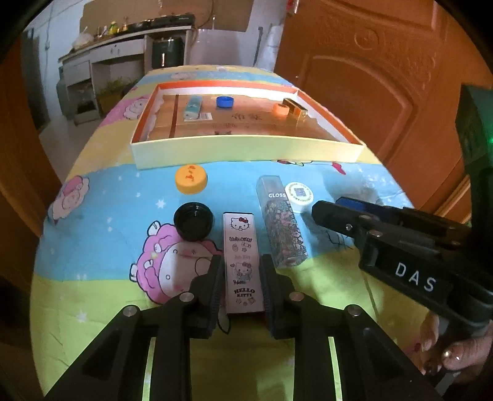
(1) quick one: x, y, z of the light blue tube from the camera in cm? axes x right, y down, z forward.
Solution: [-7.6, -15.7, 25.1]
